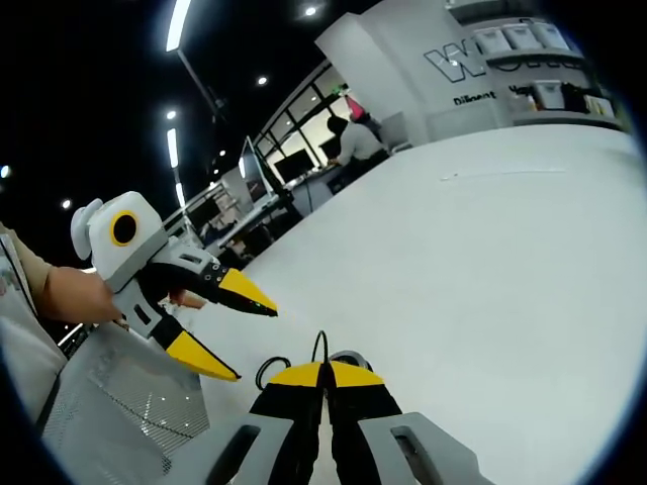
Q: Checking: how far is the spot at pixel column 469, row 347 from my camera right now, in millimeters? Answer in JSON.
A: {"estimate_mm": 119}
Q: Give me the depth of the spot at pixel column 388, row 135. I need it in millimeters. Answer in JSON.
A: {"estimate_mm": 2076}
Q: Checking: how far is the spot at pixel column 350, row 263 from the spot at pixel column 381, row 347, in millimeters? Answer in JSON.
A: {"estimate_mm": 161}
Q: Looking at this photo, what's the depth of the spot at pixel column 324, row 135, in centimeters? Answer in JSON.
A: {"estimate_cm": 346.3}
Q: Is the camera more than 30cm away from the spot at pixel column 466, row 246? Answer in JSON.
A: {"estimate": false}
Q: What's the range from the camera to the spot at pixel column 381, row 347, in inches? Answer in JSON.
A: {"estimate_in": 6.5}
